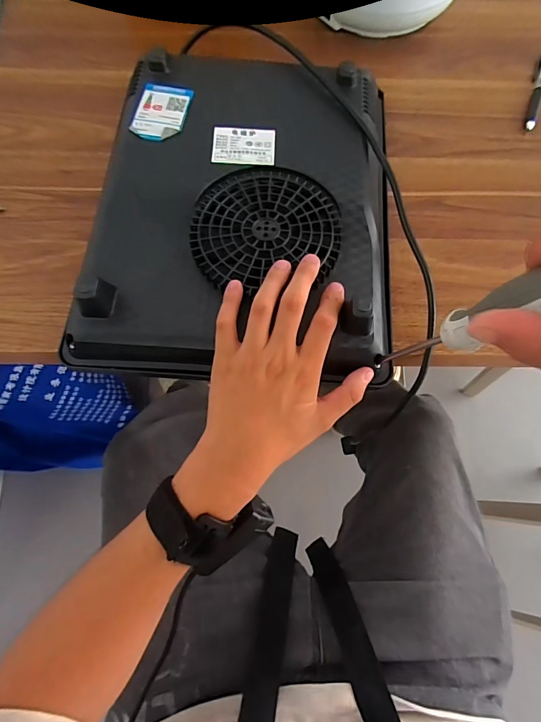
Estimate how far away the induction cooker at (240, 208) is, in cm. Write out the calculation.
Edge pixels: (204, 56), (204, 379)
True span ≈ 29.0 cm
Span in pixels = 379 - 56 = 323 px
Focal length ≈ 390 px
Depth = focal length · true span / span in pixels = 390 · 29.0 / 323 = 35.0 cm
